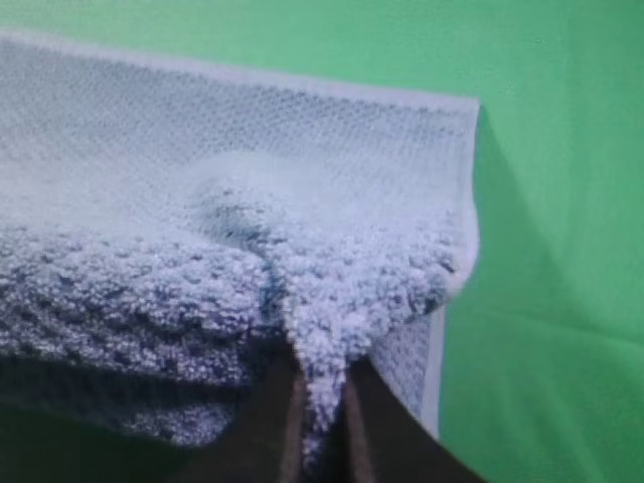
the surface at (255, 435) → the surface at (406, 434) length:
1 inch
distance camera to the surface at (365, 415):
3 inches
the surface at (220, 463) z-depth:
3 inches
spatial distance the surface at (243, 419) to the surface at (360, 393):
1 inch
